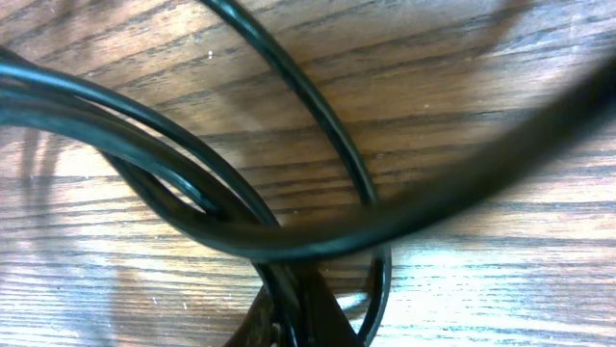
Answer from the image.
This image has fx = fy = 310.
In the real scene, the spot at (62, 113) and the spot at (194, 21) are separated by 3.8 cm, point to point.
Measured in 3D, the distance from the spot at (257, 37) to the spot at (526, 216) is 7.8 cm.
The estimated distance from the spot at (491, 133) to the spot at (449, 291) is 4.5 cm.
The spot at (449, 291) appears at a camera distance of 8.7 cm.
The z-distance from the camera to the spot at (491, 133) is 7.1 cm.
